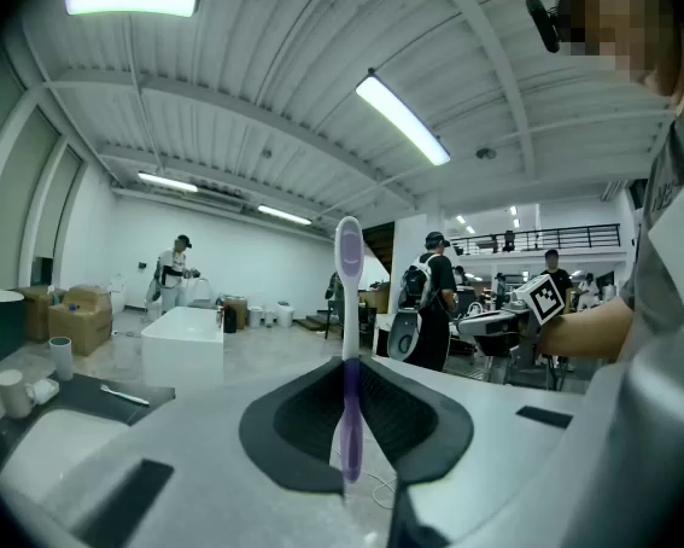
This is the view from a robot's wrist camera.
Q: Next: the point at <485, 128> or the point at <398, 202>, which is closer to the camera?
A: The point at <485, 128>
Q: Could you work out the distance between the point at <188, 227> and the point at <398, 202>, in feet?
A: Approximately 15.5 feet
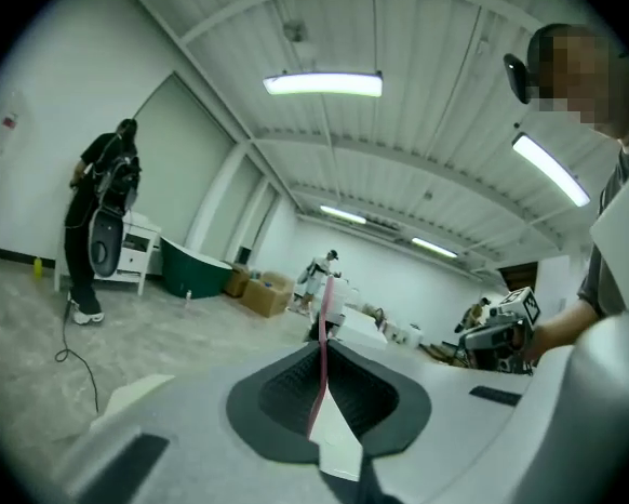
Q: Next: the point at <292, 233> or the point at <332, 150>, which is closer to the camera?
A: The point at <332, 150>
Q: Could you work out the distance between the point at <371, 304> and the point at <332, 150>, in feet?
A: Approximately 13.6 feet
